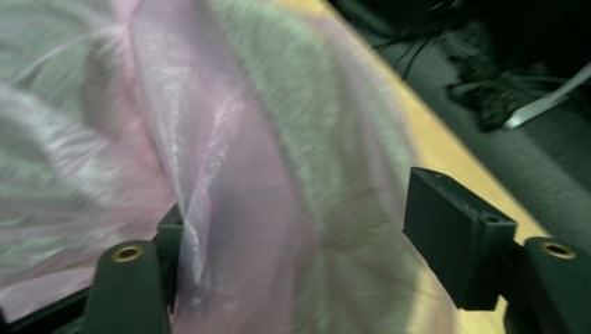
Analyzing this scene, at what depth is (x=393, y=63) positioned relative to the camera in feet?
4.823

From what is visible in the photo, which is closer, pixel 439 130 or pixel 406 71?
pixel 439 130

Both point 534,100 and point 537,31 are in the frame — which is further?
point 534,100

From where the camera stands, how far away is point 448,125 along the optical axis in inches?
52.55

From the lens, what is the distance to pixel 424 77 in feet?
4.795

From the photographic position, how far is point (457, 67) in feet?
5.060

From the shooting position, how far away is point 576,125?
1.494 meters

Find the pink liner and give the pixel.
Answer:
(230,174)

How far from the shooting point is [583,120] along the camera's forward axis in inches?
60.10

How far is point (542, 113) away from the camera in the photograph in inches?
58.80

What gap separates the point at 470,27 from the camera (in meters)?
1.726

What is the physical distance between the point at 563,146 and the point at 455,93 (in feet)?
1.869

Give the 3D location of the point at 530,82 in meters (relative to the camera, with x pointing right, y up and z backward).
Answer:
(1.214, 0.435, -1.550)

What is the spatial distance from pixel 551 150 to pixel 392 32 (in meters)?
0.926

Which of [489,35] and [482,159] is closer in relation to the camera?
[482,159]

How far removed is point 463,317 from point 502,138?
4.408 feet

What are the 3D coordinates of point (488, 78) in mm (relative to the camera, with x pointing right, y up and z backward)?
(964, 441, -1498)

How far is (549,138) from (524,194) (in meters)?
0.402
